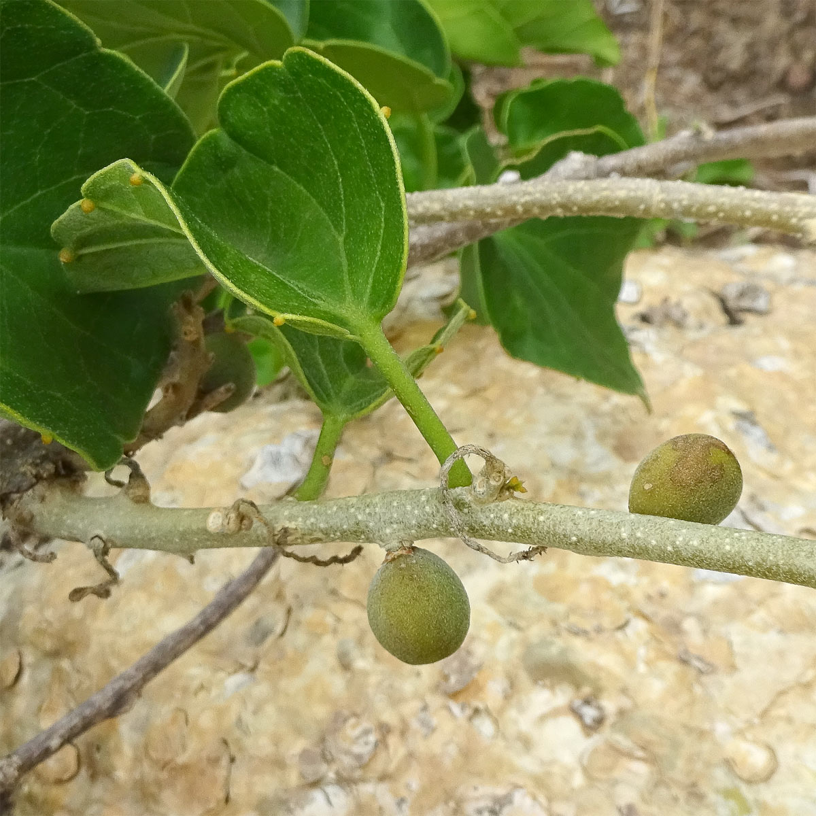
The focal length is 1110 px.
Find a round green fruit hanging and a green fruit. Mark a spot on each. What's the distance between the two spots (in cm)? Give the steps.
Round green fruit hanging: pixel (417, 607), depth ≈ 12.7 cm
Green fruit: pixel (687, 481), depth ≈ 12.0 cm
Difference across the image ≈ 3.3 cm
Depth difference = 12.7 − 12.0 = 0.7 cm
Distance = √(difference across the image² + depth difference²) = √(3.3² + 0.7²) = 3.4 cm
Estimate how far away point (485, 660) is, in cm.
18.5
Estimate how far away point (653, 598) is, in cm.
19.1
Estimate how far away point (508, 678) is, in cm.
18.3
